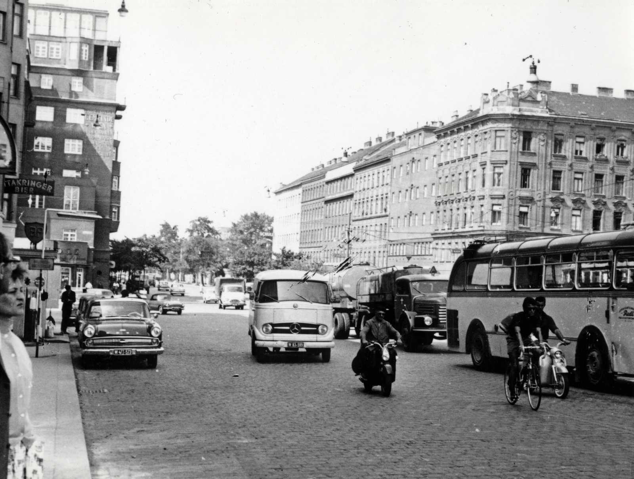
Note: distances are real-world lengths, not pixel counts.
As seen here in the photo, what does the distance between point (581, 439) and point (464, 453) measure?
198 cm

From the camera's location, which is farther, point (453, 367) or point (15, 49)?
point (15, 49)

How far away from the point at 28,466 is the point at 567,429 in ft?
28.2

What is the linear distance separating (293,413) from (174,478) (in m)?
4.69

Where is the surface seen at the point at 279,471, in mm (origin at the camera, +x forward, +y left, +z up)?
(8547, 352, -2181)

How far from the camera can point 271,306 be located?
23.0 m

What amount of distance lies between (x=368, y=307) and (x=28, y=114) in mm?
51756

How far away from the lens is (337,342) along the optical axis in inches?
1337

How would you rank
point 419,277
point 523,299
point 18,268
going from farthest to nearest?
1. point 419,277
2. point 523,299
3. point 18,268

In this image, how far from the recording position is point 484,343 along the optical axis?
22281 mm

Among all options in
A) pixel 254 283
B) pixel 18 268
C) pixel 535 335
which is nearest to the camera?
pixel 18 268

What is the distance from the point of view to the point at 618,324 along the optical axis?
17.0m

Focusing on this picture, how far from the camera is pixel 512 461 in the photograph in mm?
9203

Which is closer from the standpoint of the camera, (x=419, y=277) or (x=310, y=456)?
(x=310, y=456)

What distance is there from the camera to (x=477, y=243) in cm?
2377

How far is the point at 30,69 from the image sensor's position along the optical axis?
3118 inches

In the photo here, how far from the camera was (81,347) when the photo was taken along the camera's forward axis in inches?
766

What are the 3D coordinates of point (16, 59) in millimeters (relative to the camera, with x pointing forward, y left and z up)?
(41688, 13812, 8274)

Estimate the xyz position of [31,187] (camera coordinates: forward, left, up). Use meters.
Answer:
(22.03, 6.93, 1.26)

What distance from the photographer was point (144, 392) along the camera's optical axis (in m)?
15.2

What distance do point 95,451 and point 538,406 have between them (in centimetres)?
701

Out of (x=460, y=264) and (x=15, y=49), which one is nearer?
(x=460, y=264)

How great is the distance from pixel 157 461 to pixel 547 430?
5.19m
